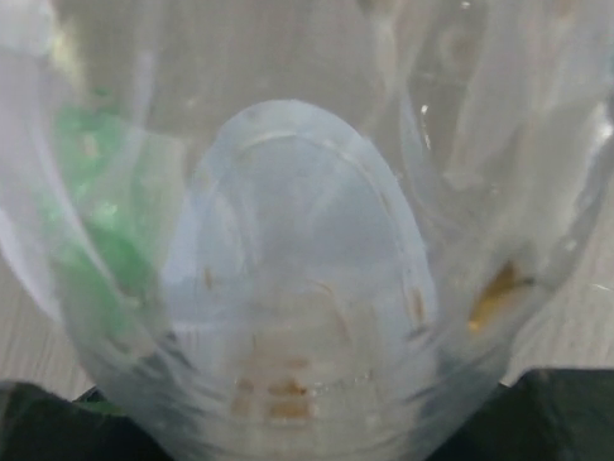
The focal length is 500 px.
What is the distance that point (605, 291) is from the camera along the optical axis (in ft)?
0.79

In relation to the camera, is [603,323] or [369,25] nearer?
[603,323]

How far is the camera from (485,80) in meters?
0.30

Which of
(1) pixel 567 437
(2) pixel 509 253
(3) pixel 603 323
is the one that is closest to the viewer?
(1) pixel 567 437

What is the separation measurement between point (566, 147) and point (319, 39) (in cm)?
16.7

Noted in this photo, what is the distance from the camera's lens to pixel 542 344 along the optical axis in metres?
0.25

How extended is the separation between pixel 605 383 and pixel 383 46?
0.29 metres

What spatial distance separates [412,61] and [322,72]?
56 millimetres

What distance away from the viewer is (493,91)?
11.93 inches

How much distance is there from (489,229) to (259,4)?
193mm

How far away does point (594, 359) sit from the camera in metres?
0.24

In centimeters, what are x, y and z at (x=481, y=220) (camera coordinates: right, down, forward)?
(10.5, -0.6, 29.6)

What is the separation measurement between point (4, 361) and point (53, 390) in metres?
0.06

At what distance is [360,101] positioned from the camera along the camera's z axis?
11.75 inches

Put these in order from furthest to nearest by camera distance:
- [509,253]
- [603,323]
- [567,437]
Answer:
[509,253], [603,323], [567,437]

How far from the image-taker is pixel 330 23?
298 millimetres

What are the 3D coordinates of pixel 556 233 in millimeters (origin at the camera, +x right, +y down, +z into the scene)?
(153, 2, 299)

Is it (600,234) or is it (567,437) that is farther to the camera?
(600,234)

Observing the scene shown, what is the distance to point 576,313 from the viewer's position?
0.799ft

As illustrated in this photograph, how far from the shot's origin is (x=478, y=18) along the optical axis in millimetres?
306

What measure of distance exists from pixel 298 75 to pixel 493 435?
0.28 m

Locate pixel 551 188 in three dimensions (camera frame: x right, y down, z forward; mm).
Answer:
(150, -26, 301)

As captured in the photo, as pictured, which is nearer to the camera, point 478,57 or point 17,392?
point 17,392
